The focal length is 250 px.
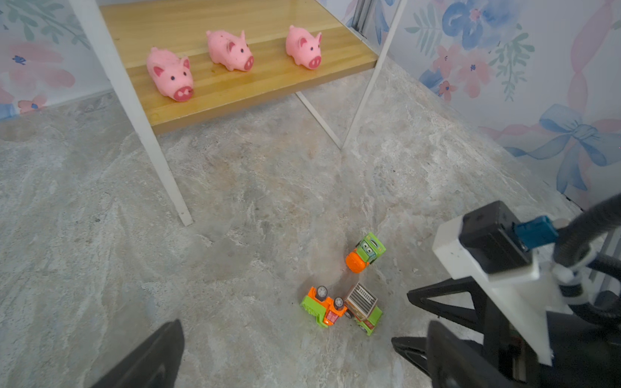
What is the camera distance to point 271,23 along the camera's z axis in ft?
1.051

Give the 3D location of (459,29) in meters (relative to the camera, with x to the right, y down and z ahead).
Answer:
(0.339, -0.352, 0.581)

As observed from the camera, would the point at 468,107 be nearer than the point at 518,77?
No

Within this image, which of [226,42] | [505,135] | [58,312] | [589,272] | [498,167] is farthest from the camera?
[505,135]

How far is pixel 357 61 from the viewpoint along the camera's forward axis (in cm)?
31.1

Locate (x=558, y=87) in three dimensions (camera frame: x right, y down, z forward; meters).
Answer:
(0.477, -0.192, 0.496)

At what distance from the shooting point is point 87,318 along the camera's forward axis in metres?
0.264

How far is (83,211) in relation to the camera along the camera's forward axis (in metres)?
0.318

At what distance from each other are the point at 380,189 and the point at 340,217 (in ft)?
0.302

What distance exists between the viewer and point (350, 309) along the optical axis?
302 mm

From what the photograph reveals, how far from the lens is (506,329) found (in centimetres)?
18.0

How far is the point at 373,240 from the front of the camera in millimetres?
326

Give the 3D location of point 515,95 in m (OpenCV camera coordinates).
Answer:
(0.442, -0.200, 0.553)

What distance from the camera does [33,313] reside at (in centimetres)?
25.7

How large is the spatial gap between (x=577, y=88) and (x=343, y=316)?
0.582 meters

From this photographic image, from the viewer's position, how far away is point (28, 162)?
336mm

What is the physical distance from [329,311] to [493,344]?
0.157m

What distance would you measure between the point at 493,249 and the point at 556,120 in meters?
0.555

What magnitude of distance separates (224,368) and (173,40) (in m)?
0.337

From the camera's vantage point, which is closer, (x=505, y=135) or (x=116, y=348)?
(x=116, y=348)

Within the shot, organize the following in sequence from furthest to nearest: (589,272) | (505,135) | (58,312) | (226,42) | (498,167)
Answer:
1. (505,135)
2. (498,167)
3. (58,312)
4. (226,42)
5. (589,272)

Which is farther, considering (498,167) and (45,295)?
(498,167)
